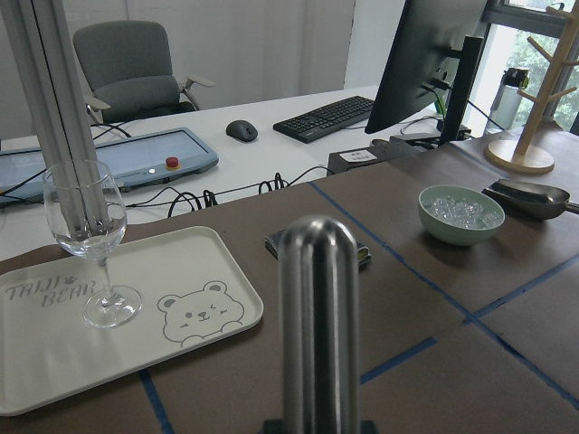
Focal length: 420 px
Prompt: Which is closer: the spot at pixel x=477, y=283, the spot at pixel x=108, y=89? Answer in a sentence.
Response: Of the spot at pixel x=477, y=283 and the spot at pixel x=108, y=89, the one in front from the camera's view is the spot at pixel x=477, y=283.

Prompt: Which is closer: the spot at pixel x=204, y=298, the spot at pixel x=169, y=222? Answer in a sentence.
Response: Of the spot at pixel x=204, y=298 and the spot at pixel x=169, y=222, the one in front from the camera's view is the spot at pixel x=204, y=298.

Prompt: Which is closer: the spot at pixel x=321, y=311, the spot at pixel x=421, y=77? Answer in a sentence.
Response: Of the spot at pixel x=321, y=311 and the spot at pixel x=421, y=77, the one in front from the camera's view is the spot at pixel x=321, y=311.

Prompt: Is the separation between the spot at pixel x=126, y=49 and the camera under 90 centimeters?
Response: no

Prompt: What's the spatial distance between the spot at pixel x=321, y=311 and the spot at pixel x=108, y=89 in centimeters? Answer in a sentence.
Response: The segment joining the spot at pixel x=321, y=311 and the spot at pixel x=108, y=89 has a length of 211.0 centimeters.

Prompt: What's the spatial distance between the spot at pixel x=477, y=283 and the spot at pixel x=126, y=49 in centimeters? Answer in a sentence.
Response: The spot at pixel x=477, y=283 and the spot at pixel x=126, y=49 sit about 190.9 centimeters from each other.

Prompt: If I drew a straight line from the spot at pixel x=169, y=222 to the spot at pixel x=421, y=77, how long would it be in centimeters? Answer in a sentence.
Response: The actual distance between the spot at pixel x=169, y=222 and the spot at pixel x=421, y=77 is close to 69.2 centimeters.

